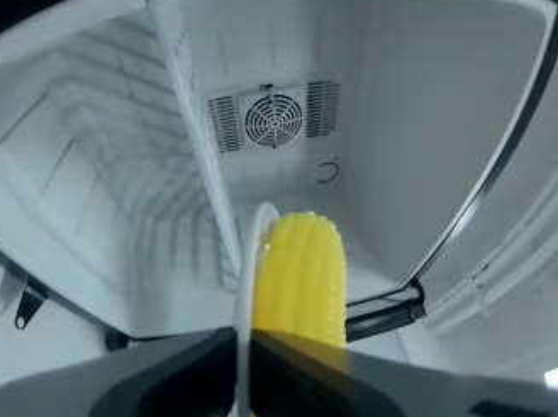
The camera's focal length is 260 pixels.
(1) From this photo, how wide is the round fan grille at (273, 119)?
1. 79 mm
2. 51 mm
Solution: 1.
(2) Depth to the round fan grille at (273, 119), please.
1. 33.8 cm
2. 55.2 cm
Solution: 1.
